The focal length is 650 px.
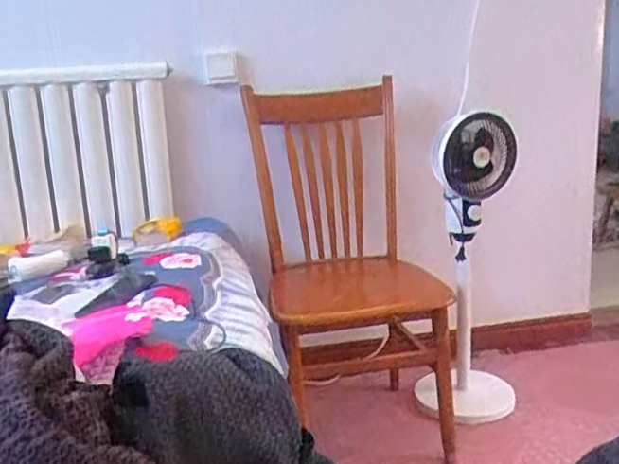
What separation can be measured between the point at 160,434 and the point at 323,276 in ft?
3.792

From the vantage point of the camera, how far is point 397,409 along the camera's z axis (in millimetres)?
1784

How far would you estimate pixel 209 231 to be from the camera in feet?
5.280

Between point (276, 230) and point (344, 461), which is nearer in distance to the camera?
point (344, 461)

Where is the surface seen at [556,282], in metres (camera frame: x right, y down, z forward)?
(0.801, 0.164, 2.127)

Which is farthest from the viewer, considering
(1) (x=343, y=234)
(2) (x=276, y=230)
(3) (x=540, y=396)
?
(2) (x=276, y=230)

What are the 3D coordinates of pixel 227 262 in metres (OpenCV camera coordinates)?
(-0.183, 0.069, 1.466)

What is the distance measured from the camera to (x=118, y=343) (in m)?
1.041

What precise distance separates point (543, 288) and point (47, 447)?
1.856 m

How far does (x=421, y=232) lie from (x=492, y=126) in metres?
0.621

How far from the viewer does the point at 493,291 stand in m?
1.930

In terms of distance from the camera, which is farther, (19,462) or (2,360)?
(2,360)

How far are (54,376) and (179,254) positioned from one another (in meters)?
0.897

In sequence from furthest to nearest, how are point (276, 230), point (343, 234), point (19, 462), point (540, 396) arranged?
point (276, 230)
point (343, 234)
point (540, 396)
point (19, 462)

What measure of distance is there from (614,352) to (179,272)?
4.855 ft

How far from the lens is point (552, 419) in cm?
180.1

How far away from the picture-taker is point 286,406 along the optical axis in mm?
665

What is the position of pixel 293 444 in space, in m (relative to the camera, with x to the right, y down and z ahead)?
(-0.015, 0.208, 0.642)

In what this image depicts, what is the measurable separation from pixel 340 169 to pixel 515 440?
944 mm

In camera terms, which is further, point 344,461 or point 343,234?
point 343,234

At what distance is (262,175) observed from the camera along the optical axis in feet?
6.873

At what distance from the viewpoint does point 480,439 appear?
5.436 feet

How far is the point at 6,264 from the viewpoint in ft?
4.912
